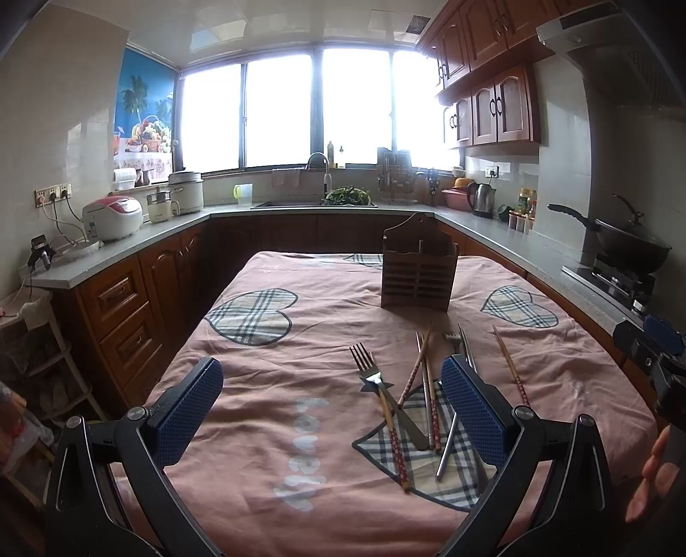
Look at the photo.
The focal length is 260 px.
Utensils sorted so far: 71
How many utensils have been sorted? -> 71 utensils
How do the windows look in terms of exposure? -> Bright and overexposed
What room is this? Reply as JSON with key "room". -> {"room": "kitchen"}
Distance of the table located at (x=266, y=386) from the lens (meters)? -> about 0.316 m
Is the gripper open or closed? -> The gripper is open.
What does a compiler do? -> A compiler translates source code into a lower-level form, such as machine code.
